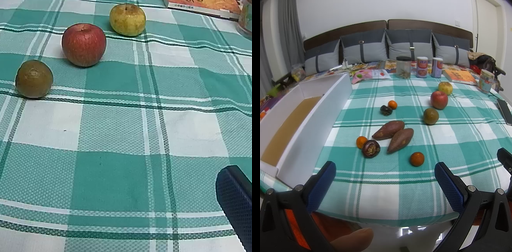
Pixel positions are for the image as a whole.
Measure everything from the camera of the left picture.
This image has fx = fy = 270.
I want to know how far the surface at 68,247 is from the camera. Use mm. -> That's 220 millimeters.
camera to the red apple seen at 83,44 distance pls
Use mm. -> The camera is 366 millimeters from the red apple seen at 83,44.
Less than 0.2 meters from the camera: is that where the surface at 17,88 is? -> Nope
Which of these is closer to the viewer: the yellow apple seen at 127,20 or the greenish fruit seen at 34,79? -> The greenish fruit is the nearer one.
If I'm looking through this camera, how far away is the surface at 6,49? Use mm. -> Close to 406 millimeters.
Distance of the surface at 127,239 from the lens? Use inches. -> Roughly 9.2 inches from the viewpoint.
